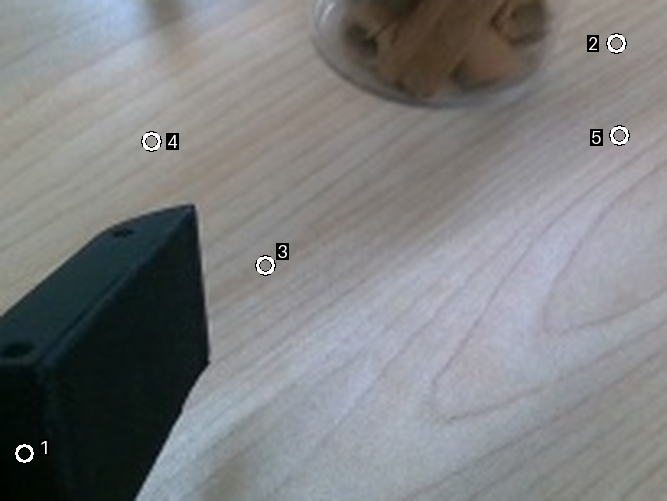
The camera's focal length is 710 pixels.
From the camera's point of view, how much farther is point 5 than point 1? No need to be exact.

11 centimeters.

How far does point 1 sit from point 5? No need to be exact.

16 centimeters.

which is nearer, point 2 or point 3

Point 3.

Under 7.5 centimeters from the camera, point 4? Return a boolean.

False

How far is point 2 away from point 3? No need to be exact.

13 centimeters.

